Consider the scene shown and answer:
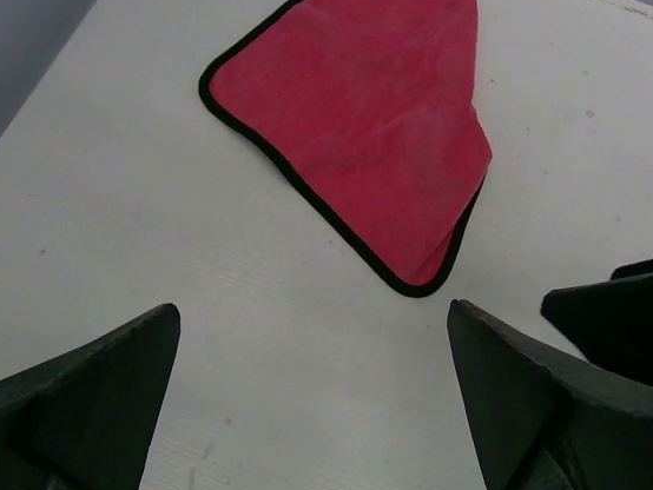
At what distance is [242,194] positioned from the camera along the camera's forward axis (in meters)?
0.380

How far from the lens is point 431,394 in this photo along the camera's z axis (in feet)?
1.139

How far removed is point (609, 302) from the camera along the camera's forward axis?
0.578 ft

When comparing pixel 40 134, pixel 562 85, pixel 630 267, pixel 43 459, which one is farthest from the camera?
pixel 562 85

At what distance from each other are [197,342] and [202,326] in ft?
0.038

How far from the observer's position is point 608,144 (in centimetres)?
41.6

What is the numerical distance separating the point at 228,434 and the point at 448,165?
10.50 inches

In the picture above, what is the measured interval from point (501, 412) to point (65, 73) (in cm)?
44.2

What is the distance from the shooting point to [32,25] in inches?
15.81

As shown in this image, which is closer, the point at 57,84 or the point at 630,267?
the point at 630,267

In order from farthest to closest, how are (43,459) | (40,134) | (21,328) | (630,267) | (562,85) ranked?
1. (562,85)
2. (40,134)
3. (21,328)
4. (630,267)
5. (43,459)

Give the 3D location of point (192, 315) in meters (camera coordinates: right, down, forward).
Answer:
(-0.101, 0.053, 0.351)

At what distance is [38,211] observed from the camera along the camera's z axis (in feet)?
1.200

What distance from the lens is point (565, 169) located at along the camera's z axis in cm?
40.6

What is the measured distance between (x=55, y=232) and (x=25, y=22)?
192 millimetres

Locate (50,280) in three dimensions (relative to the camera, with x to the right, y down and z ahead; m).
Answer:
(-0.209, 0.027, 0.352)

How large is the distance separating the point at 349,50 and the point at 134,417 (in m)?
0.384

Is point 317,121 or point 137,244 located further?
point 317,121

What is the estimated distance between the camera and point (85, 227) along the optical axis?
1.195 feet

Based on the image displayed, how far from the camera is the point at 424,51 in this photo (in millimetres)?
414

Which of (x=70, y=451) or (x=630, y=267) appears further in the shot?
(x=630, y=267)

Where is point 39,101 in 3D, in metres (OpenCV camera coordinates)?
(-0.244, -0.122, 0.392)

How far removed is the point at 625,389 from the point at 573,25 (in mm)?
490
